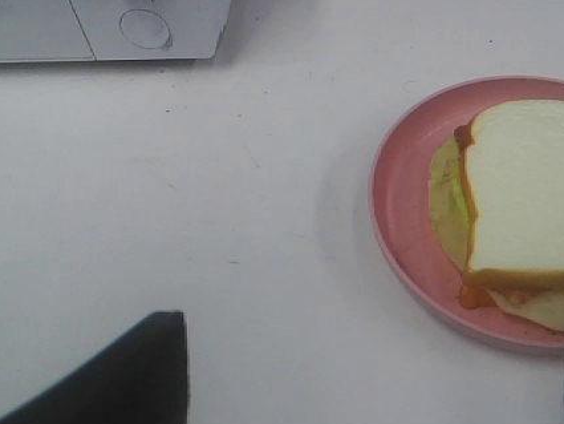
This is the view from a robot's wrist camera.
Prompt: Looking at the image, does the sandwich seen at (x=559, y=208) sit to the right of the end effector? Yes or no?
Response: yes

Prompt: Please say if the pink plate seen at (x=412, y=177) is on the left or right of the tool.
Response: right

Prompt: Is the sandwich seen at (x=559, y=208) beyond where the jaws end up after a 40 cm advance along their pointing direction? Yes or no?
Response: no

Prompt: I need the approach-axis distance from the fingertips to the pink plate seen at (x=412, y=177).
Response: ~30.6 cm

